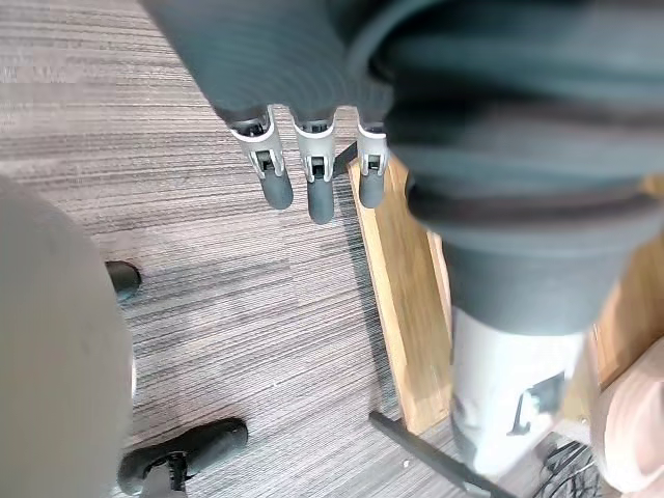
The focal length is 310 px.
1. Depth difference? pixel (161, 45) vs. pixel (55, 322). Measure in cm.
34.8
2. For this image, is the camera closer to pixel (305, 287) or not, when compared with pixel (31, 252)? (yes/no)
No.
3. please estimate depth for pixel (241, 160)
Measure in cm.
51.3
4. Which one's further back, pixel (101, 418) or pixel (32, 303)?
pixel (101, 418)
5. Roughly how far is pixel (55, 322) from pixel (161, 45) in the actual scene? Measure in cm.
51.7
